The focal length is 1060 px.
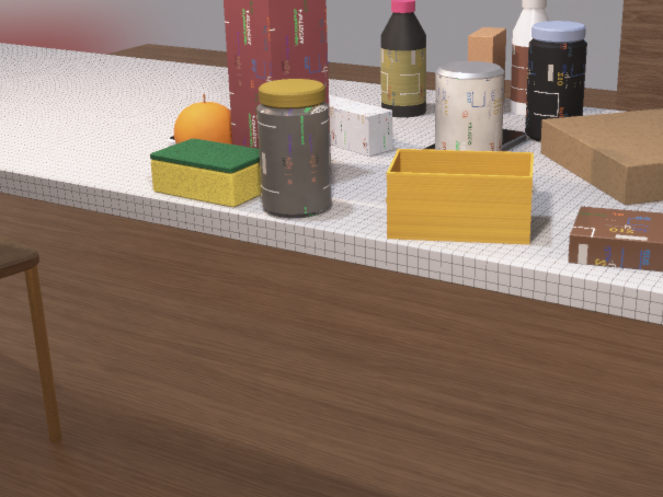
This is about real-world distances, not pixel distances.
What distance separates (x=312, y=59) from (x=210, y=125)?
0.14 metres

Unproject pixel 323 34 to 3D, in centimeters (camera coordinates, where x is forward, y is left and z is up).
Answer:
(106.2, 0.7, 21.3)

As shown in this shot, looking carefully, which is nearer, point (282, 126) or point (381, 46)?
point (282, 126)

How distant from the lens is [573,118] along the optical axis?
116.0 centimetres

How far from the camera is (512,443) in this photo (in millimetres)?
2375

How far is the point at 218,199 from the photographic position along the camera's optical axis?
1034mm

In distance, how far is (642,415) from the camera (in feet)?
8.11

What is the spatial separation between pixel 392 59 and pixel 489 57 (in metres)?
0.12

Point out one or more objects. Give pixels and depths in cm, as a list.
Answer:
- can (469,106): 100.4 cm
- jar (294,148): 96.5 cm
- bottle (403,61): 131.4 cm

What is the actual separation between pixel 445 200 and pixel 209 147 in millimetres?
284

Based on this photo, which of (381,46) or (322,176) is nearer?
(322,176)

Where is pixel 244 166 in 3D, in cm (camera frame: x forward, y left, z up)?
(103.0, 8.3, 7.9)

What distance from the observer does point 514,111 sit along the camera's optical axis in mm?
1346

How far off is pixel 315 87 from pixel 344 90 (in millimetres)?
527

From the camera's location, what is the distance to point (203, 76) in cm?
160.1

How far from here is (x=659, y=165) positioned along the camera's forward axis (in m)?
1.00

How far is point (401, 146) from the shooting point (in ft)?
3.99
